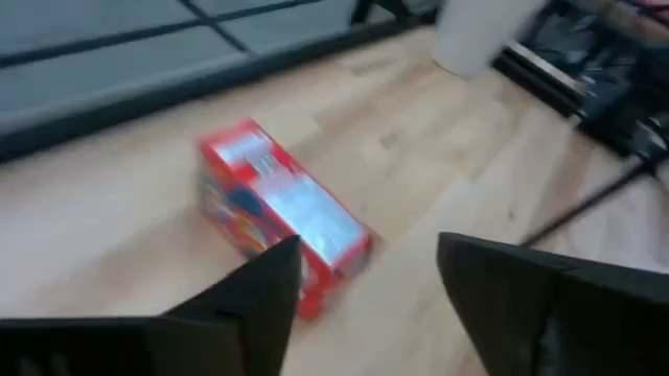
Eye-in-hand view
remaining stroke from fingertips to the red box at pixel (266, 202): 3.7 in
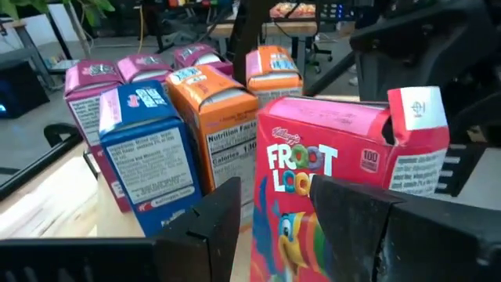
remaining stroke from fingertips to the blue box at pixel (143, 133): 1.3 in
